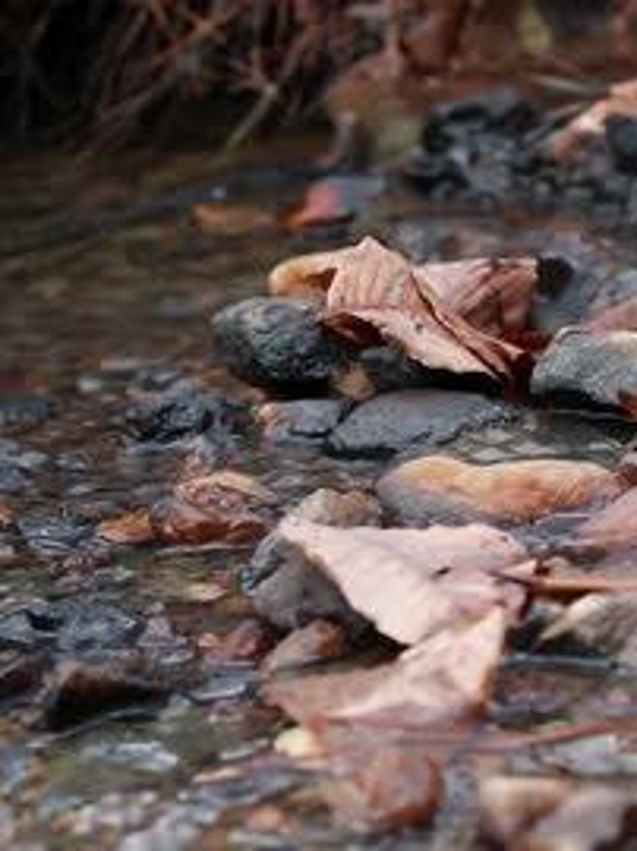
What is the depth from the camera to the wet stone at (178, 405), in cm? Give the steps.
Edges: (125, 422), (228, 404)
True span parallel to the image plane ≈ 3.1 cm
Span in pixels = sqrt((228 - 125)^2 + (422 - 404)^2) = 105 px
Focal length ≈ 9740 px
Depth = focal length * true span / span in pixels = 9740 * 3.1 / 105 = 287.6 cm
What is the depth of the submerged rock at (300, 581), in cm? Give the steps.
Edges: (318, 489), (318, 618)
True span parallel to the image plane ≈ 3.5 cm
Span in pixels = 618 - 489 = 129 px
Depth = focal length * true span / span in pixels = 9740 * 3.5 / 129 = 264.3 cm
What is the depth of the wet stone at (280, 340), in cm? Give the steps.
Edges: (210, 321), (346, 364)
True span parallel to the image plane ≈ 4.2 cm
Span in pixels = sqrt((346 - 210)^2 + (364 - 321)^2) = 143 px
Depth = focal length * true span / span in pixels = 9740 * 4.2 / 143 = 286.1 cm
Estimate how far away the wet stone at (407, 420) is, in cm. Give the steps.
Edges: (325, 442), (510, 407)
True span parallel to the image plane ≈ 5.4 cm
Span in pixels = sqrt((510 - 325)^2 + (442 - 407)^2) = 188 px
Depth = focal length * true span / span in pixels = 9740 * 5.4 / 188 = 279.8 cm
